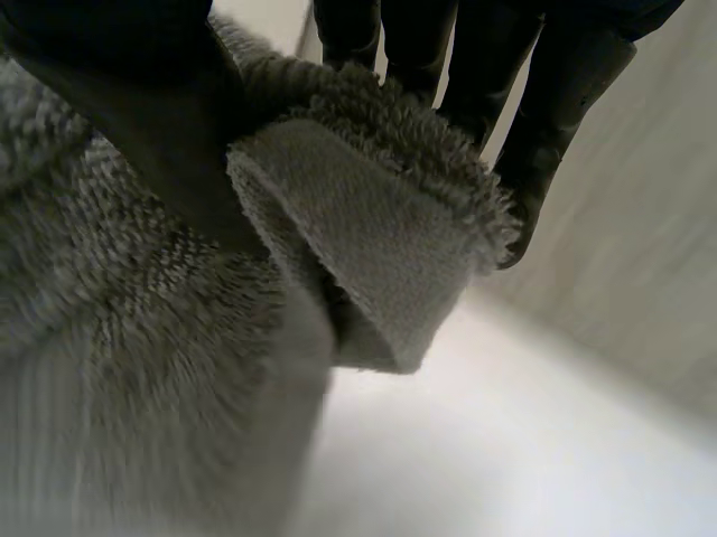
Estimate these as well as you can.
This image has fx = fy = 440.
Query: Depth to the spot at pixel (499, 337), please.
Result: 52.6 cm
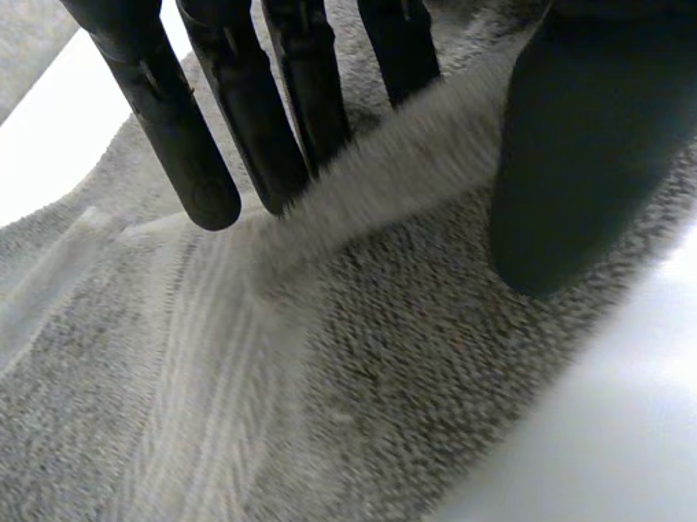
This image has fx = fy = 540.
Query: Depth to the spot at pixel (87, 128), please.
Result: 42.7 cm
